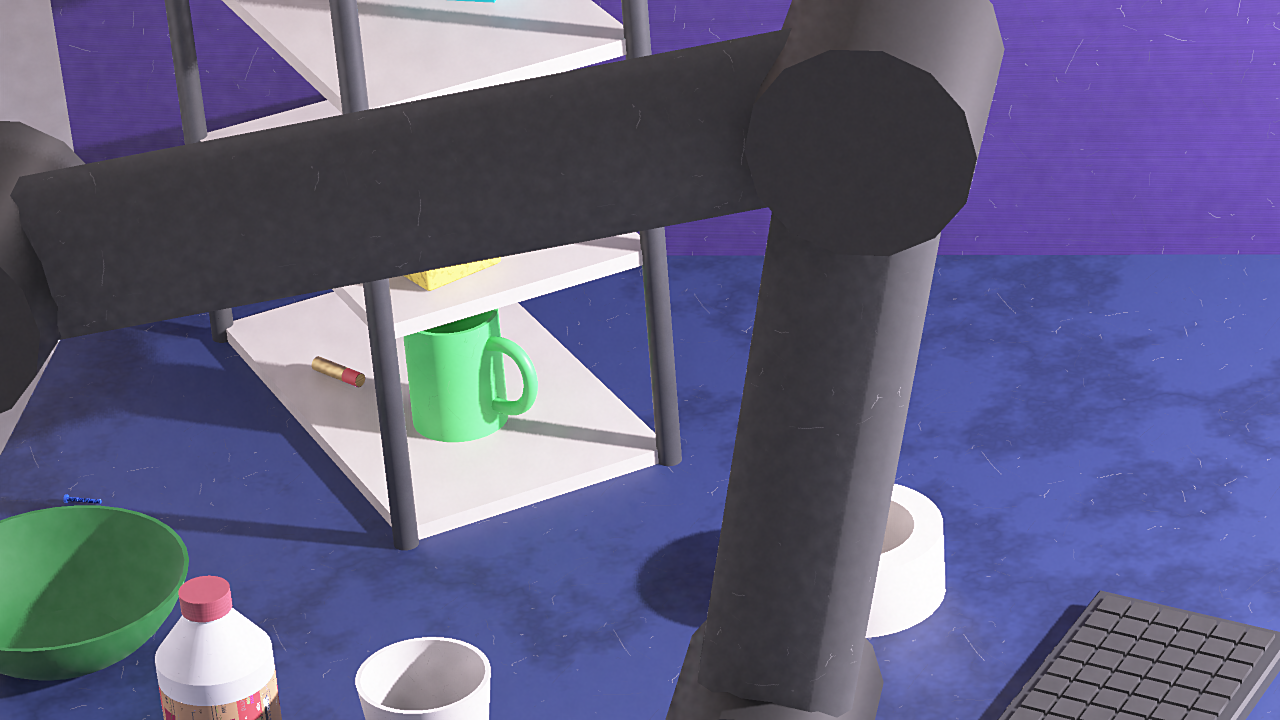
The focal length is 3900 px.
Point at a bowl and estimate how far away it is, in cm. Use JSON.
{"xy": [83, 588], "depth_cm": 254.3}
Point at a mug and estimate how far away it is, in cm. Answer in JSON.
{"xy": [464, 379], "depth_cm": 264.7}
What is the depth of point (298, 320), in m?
2.839
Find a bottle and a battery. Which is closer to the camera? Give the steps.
Bottle: at (215, 660), depth ≈ 227.2 cm
Battery: at (338, 371), depth ≈ 275.1 cm
Comparison: 227.2 < 275.1
Closer to the camera: bottle
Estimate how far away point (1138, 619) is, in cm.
241.5
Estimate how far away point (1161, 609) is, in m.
2.426
